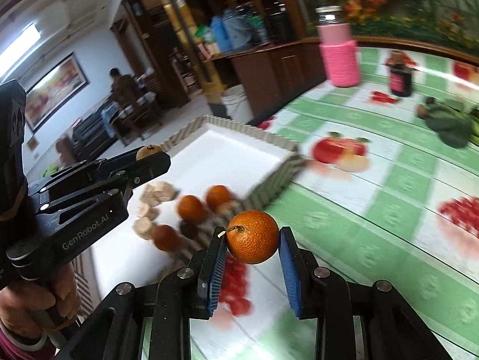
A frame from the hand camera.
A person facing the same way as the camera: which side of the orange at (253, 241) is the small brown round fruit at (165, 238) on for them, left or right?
left

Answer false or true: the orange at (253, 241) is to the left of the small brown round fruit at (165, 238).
false

